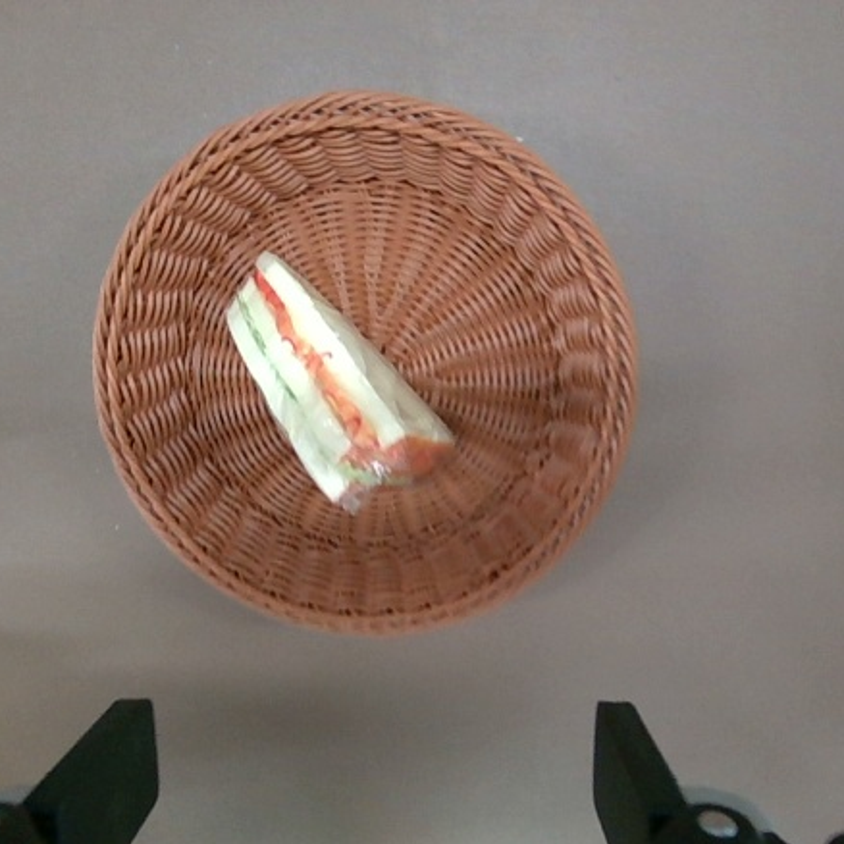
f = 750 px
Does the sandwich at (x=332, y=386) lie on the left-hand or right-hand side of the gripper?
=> Left.
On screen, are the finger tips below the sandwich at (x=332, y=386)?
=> Yes.
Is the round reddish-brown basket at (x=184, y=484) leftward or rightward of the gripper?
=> Left.
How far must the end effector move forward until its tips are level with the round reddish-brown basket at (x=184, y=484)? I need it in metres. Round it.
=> 0.28 m.
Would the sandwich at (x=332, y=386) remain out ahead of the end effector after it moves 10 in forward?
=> No.
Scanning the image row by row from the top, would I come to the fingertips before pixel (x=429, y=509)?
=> No.
